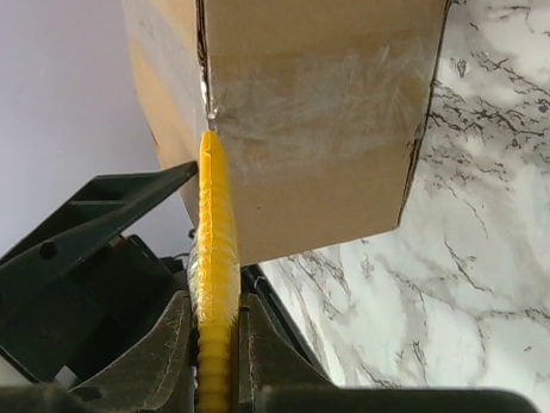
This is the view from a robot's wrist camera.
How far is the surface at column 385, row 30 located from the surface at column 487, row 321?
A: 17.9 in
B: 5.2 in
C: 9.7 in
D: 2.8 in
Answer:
B
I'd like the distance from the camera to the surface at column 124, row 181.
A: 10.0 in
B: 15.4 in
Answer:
A
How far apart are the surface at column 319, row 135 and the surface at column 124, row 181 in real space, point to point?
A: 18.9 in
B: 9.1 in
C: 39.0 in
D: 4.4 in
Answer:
D
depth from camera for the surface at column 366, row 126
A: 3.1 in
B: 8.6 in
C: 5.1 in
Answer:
B
